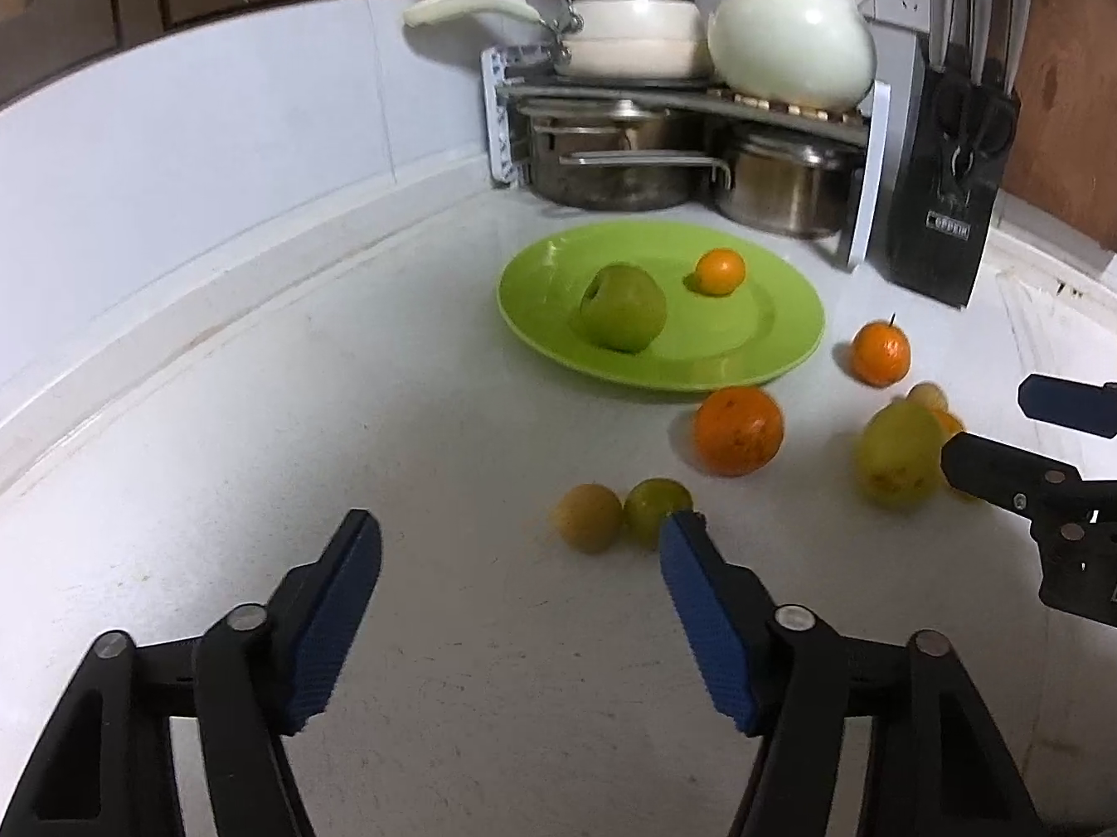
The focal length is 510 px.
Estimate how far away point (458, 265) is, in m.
0.413
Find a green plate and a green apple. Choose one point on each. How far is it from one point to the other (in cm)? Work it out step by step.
Green plate: at (749, 337), depth ≈ 29.5 cm
Green apple: at (624, 307), depth ≈ 26.9 cm
Gap across the image ≈ 8.7 cm
Depth gap = 29.5 - 26.9 = 2.6 cm
Total distance = √(gap across the image² + depth gap²) = √(8.7² + 2.6²) = 9.1 cm
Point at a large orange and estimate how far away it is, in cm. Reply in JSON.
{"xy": [740, 423], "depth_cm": 20.4}
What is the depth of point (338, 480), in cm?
23.8
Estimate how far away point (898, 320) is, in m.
0.314
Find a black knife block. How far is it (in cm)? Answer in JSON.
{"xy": [933, 214], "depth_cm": 30.2}
